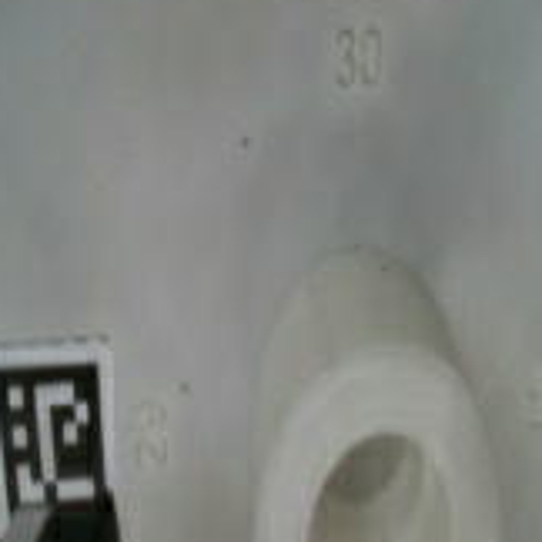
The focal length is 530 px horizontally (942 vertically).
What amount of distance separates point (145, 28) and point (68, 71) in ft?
0.048

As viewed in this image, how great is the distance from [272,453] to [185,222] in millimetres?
33

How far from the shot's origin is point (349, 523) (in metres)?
0.116

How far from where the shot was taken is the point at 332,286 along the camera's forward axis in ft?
0.329

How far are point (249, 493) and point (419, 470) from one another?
0.120ft

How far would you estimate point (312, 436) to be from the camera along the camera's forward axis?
0.085 metres

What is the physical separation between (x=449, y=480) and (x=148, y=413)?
0.060 m

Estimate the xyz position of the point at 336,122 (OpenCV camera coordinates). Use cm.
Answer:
(1.3, -1.6, 10.1)

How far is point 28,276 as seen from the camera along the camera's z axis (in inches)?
4.14

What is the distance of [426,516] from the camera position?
10.1 centimetres

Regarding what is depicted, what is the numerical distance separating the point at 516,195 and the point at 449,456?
3.9 cm

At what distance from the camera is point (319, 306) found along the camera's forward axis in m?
0.098

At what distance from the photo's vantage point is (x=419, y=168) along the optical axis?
0.340 feet

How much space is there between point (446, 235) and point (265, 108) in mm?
40

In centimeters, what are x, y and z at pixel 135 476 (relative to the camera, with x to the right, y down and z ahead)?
(-2.8, 2.4, 11.4)

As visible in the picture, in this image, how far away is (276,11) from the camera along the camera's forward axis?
0.097 m

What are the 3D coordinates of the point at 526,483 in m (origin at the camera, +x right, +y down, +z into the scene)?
(0.059, 0.027, 0.118)

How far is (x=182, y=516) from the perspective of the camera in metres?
0.116
